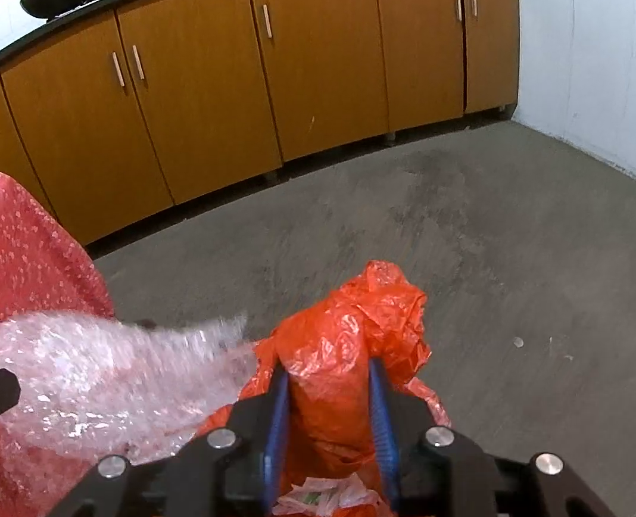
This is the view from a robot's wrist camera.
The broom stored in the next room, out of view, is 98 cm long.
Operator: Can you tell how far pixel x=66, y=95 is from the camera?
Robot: 77cm.
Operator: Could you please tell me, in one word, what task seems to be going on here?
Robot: Grasping
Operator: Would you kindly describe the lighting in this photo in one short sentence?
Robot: The scene is lit fairly evenly, with shiny highlights on the plastic.
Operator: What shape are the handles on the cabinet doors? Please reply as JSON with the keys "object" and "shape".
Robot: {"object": "cabinet door handles", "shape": "straight narrow bars"}
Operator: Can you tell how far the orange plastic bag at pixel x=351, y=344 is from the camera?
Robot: I'd estimate 11cm.
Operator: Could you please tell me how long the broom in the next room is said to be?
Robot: 98 cm long
